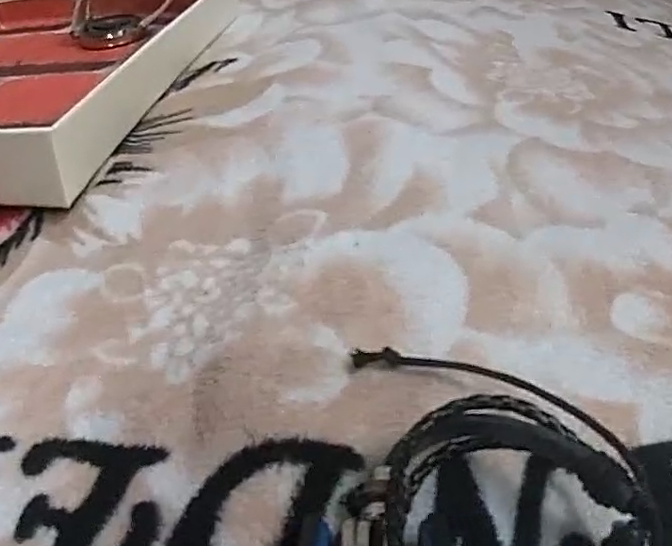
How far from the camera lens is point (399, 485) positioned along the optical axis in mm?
118

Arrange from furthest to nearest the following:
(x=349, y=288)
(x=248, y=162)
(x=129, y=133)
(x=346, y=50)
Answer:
(x=346, y=50)
(x=129, y=133)
(x=248, y=162)
(x=349, y=288)

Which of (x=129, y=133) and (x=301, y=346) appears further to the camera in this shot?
(x=129, y=133)

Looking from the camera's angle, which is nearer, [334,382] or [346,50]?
[334,382]

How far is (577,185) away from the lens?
0.753 ft

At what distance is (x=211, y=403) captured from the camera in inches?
5.86

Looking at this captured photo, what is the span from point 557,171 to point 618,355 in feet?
0.324

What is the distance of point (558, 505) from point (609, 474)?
14mm

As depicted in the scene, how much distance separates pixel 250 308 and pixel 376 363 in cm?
4.1

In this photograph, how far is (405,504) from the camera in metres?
0.117

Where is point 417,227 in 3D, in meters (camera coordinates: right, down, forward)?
(0.027, -0.015, 0.203)

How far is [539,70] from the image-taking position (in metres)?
0.324

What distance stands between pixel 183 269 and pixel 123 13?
0.293 metres

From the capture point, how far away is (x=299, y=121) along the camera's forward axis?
260 millimetres

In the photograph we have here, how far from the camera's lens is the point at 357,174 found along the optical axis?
228mm

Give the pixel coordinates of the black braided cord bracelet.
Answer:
(530, 456)

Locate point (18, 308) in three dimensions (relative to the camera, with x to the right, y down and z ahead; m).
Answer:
(-0.102, 0.008, 0.179)

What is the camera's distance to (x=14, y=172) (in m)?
0.208
